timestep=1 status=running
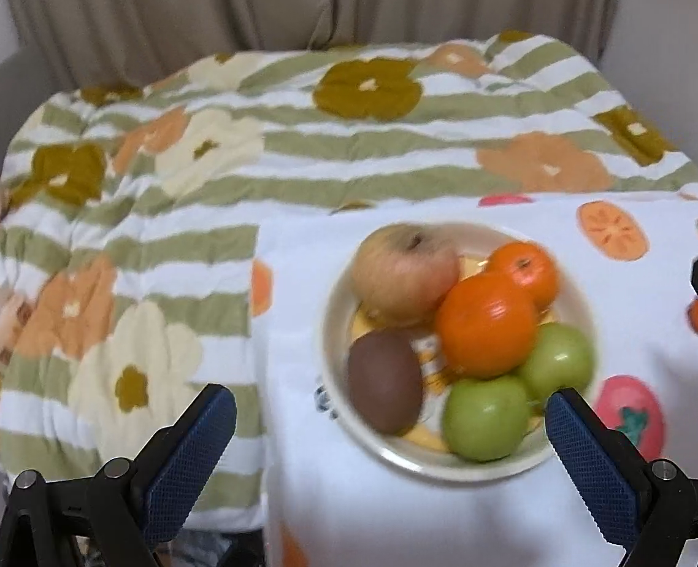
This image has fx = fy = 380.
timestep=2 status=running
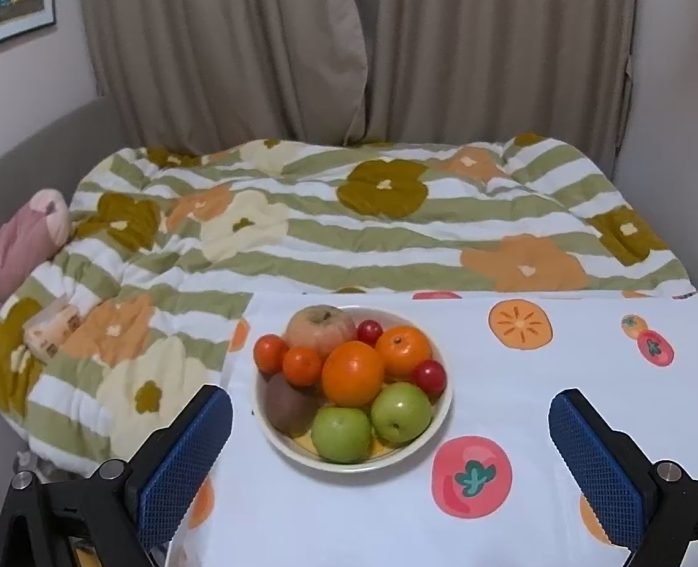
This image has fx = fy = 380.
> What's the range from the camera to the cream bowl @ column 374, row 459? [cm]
30.6
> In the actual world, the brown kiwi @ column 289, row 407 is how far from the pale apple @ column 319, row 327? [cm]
8.3
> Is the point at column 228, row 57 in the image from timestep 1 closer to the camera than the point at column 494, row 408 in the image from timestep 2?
No.
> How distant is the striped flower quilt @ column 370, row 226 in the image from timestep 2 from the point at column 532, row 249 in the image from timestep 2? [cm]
39.9
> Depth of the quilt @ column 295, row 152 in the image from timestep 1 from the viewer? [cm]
71.5
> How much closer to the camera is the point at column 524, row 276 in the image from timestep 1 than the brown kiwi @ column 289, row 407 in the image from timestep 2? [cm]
10.0
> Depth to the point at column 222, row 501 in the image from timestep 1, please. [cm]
47.5
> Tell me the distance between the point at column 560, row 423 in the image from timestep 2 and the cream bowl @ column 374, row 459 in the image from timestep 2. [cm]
24.3
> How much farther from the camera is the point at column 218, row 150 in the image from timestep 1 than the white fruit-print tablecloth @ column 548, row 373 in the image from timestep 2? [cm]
37.0
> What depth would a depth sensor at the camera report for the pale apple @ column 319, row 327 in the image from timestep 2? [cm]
36.8
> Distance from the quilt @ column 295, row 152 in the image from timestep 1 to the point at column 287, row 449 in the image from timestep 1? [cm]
61.3
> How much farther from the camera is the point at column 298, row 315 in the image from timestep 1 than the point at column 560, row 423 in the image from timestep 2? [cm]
19.7
